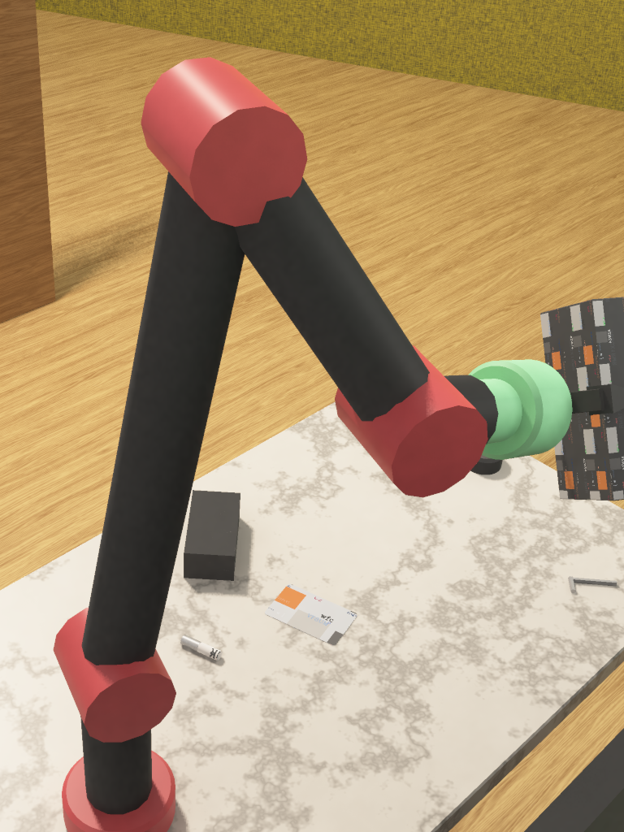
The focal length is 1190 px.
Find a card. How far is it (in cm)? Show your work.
Position in the image: (311, 614)
Endpoints: (276, 598), (346, 630)
Span in the image = √((346 − 276)² + (630 − 598)²) = 77 px
Actual span ≈ 8.4 cm
Distance = focal length × actual span ÷ span in the image = 1190 × 8.4 ÷ 77 = 129.8 cm
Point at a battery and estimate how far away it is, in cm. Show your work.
Position in the image: (201, 647)
Endpoints: (181, 638), (220, 656)
Span in the image = √((220 − 181)² + (656 − 638)²) = 43 px
Actual span ≈ 4.6 cm
Distance = focal length × actual span ÷ span in the image = 1190 × 4.6 ÷ 43 = 127.3 cm
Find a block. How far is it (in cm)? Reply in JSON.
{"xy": [212, 535], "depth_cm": 130.0}
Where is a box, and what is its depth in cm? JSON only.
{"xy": [582, 363], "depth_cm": 101.2}
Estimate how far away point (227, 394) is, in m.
2.819
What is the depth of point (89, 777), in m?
0.998
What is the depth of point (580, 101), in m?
4.495
